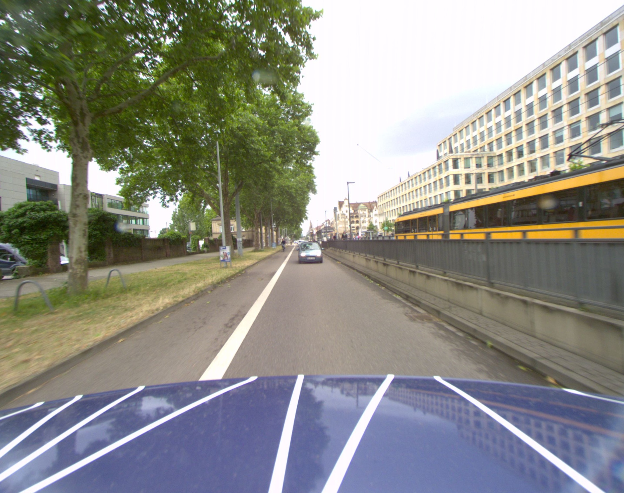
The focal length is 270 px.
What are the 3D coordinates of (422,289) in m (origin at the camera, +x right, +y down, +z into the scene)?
(2.77, 1.08, 6.89)

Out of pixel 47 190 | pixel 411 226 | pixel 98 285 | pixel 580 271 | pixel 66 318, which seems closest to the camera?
pixel 580 271

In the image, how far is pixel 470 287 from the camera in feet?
17.5

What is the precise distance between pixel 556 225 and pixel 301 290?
11521 millimetres

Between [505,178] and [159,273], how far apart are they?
72.0 metres

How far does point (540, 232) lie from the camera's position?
12.6m

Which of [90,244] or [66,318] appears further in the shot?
[90,244]

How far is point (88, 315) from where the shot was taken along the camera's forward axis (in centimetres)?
591

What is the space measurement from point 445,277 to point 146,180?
23.8 metres

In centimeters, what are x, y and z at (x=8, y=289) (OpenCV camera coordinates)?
(-1262, 180, 1050)

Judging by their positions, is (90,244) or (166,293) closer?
(166,293)

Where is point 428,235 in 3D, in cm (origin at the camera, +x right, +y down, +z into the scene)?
(988, -92, 2317)

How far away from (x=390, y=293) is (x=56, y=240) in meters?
19.7

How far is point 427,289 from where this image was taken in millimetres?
6472

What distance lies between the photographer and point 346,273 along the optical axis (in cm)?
1274

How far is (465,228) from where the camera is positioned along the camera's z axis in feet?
59.9

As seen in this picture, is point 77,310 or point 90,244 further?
point 90,244

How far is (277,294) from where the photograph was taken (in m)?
8.32

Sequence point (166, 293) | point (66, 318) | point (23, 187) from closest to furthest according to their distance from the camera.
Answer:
1. point (66, 318)
2. point (166, 293)
3. point (23, 187)

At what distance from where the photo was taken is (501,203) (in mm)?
14856

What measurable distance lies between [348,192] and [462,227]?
823 cm

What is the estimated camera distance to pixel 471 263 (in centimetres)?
505

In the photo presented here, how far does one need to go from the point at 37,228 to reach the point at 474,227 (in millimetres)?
26421
